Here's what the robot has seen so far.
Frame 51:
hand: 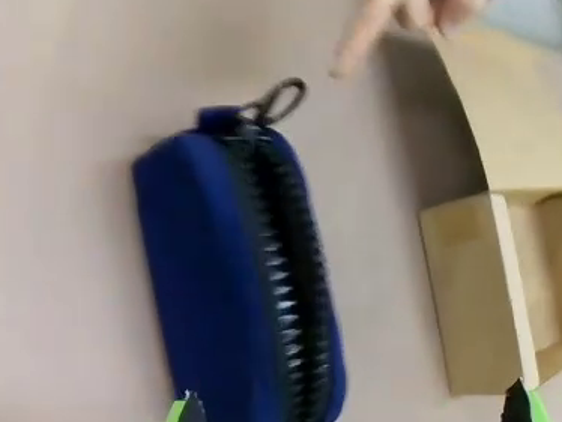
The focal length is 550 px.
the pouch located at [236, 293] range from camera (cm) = 28
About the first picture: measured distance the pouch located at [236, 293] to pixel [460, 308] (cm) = 28
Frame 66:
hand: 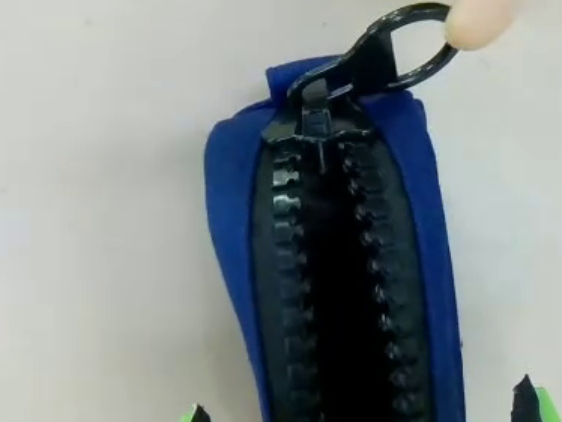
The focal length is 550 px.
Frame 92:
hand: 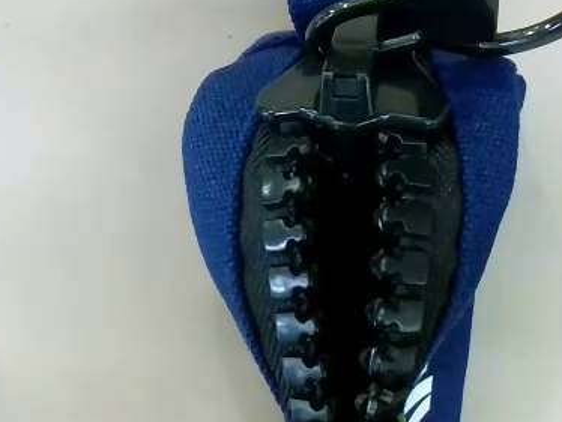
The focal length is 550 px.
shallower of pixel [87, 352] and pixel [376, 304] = pixel [376, 304]
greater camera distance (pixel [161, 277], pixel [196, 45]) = pixel [161, 277]
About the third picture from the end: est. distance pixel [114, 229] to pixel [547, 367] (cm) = 45
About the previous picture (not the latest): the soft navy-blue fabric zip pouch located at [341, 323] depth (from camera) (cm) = 15
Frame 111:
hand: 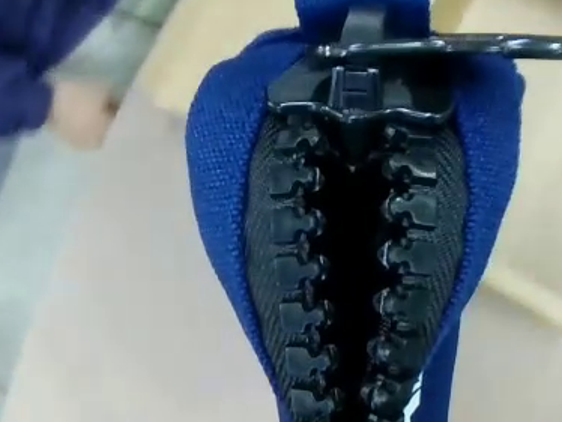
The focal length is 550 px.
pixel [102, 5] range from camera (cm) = 55
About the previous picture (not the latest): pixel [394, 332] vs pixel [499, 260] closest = pixel [394, 332]
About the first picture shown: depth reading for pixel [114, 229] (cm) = 34
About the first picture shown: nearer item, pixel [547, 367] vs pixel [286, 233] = pixel [286, 233]
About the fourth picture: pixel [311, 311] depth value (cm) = 9
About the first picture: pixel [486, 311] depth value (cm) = 45
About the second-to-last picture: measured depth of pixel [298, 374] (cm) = 9
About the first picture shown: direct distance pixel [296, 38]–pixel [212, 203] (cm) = 25
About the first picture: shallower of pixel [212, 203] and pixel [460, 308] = pixel [212, 203]
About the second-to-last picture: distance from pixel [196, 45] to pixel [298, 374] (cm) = 13
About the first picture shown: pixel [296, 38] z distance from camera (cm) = 47
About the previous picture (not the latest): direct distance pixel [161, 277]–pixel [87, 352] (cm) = 6
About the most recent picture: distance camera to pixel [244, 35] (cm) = 40
